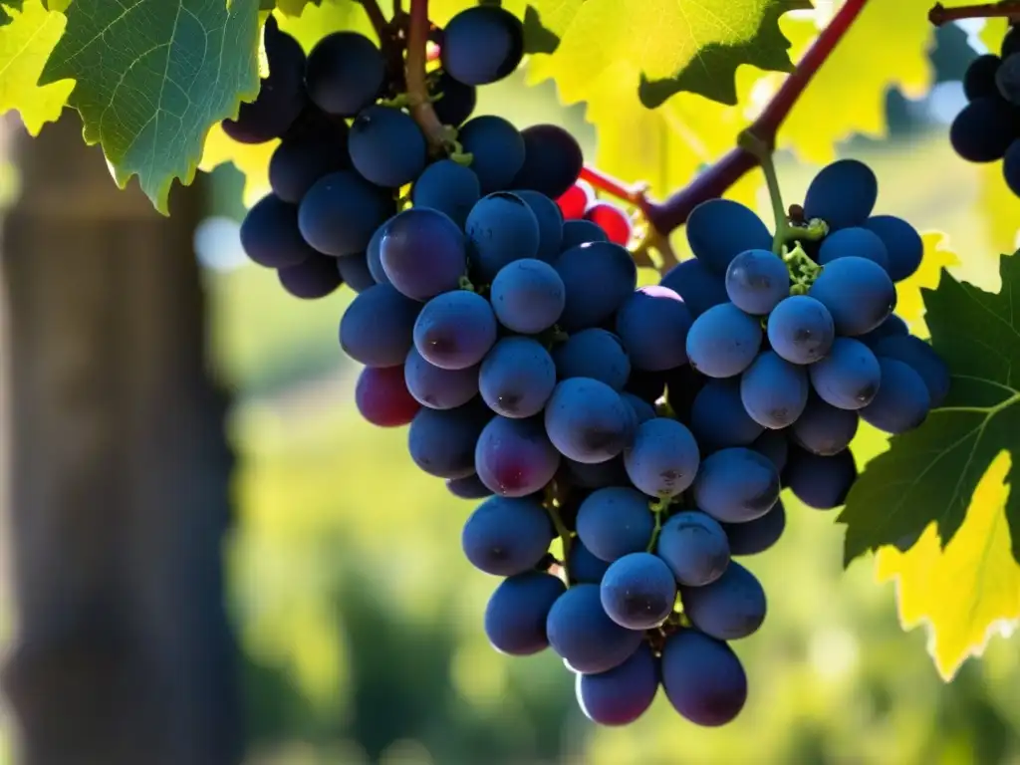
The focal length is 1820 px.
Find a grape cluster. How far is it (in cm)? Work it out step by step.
Pixel: (592, 363)
Edge pixels: (270, 61), (775, 541)
Apparent span = sqrt((775 - 270)^2 + (541 - 61)^2) = 697 px
Actual span ≈ 12.9 cm
Depth = focal length * actual span / apparent span = 1820 * 12.9 / 697 = 33.7 cm
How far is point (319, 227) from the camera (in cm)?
35.5
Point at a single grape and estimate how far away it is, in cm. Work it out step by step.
Pixel: (272, 92)
Edge pixels: (254, 142), (292, 37)
Apparent span = sqrt((292 - 254)^2 + (142 - 37)^2) = 112 px
Actual span ≈ 2.2 cm
Depth = focal length * actual span / apparent span = 1820 * 2.2 / 112 = 35.8 cm
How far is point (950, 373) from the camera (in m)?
0.360
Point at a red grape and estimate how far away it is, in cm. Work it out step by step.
Pixel: (384, 396)
Edge pixels: (363, 370), (406, 423)
Apparent span = sqrt((406 - 363)^2 + (423 - 370)^2) = 68 px
Actual span ≈ 1.4 cm
Depth = focal length * actual span / apparent span = 1820 * 1.4 / 68 = 37.5 cm
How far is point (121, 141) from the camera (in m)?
0.337
